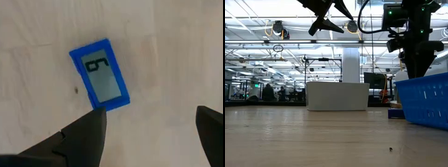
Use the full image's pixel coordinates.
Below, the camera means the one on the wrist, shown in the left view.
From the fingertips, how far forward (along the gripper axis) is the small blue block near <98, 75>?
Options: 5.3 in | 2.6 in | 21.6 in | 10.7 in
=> 2.6 in
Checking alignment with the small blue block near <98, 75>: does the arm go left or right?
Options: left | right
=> left
